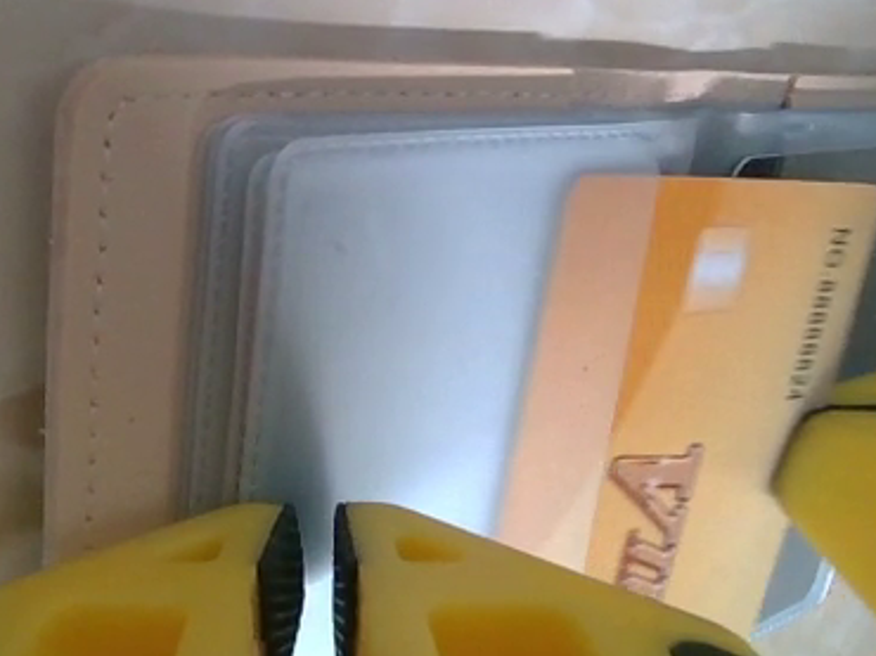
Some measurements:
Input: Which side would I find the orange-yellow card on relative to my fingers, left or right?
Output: right
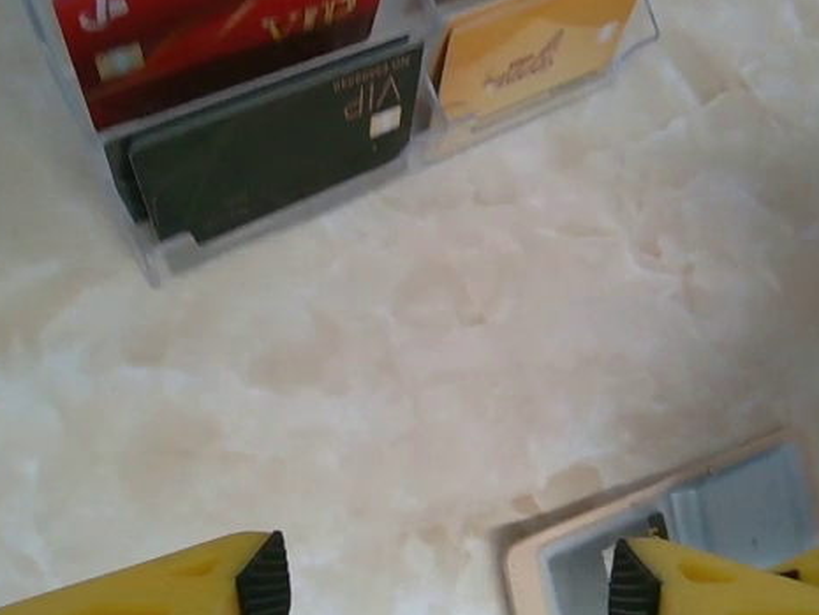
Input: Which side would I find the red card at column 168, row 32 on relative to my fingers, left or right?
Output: left
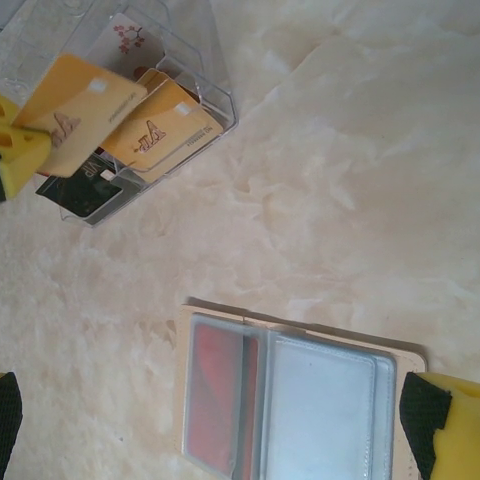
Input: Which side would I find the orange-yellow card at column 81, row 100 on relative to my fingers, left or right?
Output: left
